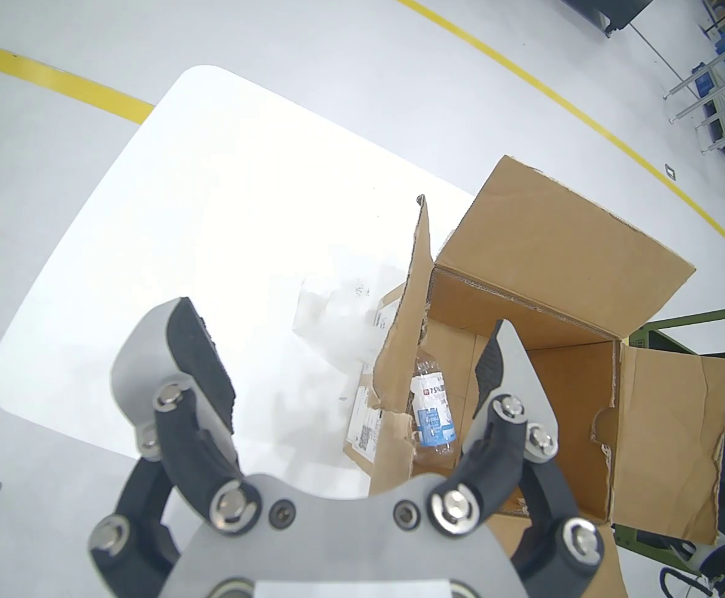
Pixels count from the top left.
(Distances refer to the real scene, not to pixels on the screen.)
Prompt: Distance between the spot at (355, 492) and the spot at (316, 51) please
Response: Approx. 176.3 centimeters.

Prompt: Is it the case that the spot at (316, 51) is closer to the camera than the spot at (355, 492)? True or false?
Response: False.

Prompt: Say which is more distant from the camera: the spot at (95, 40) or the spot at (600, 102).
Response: The spot at (600, 102).

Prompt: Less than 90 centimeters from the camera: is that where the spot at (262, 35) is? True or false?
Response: False.

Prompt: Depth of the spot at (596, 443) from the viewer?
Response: Approx. 37.8 centimeters.

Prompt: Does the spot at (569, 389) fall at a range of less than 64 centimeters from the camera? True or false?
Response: True.

